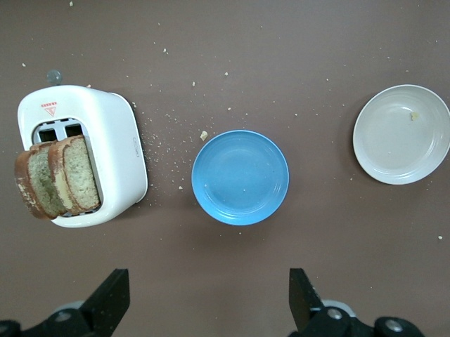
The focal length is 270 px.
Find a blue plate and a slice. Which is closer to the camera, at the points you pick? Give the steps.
Blue plate: pixel (240, 170), depth ~ 57.3 cm
Slice: pixel (71, 168), depth ~ 36.7 cm
Depths: 36.7 < 57.3
Closer to the camera: slice
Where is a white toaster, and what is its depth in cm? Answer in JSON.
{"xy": [60, 112], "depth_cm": 40.4}
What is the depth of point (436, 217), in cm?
58.8
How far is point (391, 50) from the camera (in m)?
0.533
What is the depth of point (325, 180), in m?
0.579
